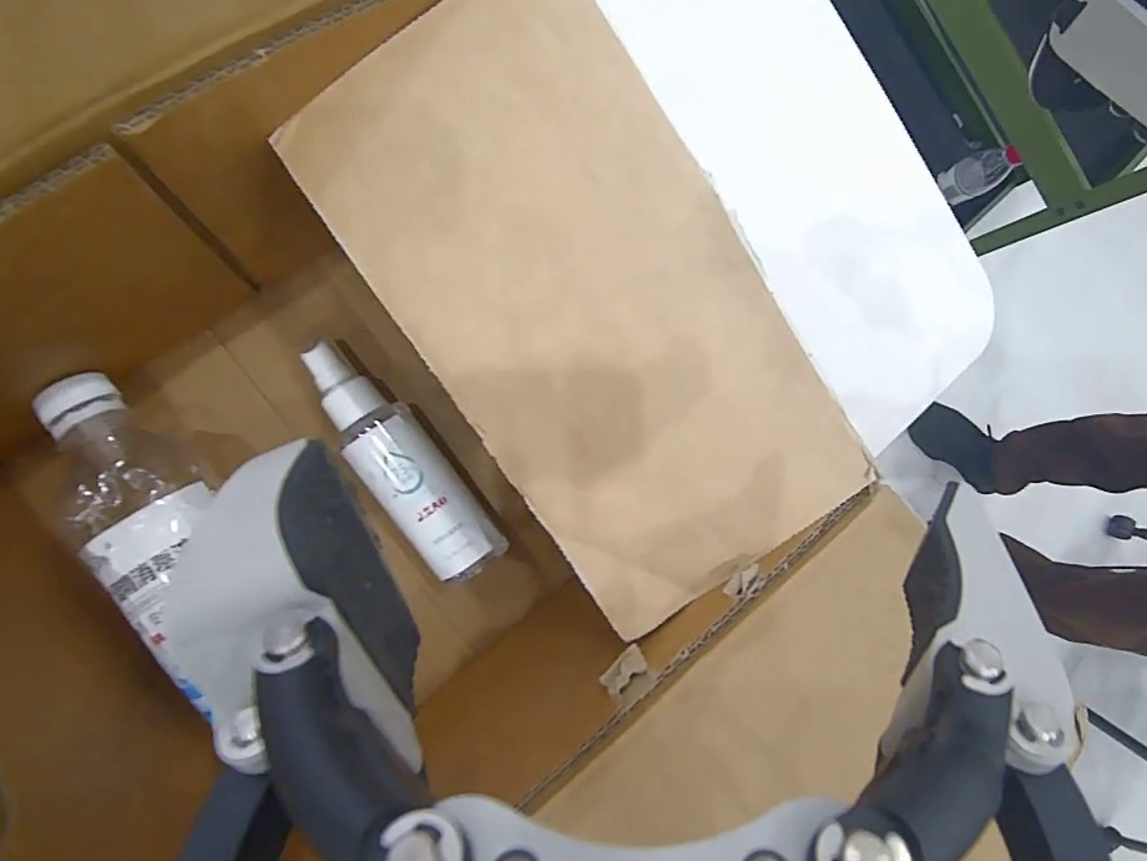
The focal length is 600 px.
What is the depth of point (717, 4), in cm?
39.0
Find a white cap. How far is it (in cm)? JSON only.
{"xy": [80, 404], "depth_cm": 24.0}
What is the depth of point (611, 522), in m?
0.231
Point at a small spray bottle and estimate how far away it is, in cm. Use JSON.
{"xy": [410, 493], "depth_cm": 28.8}
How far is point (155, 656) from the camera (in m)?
0.257
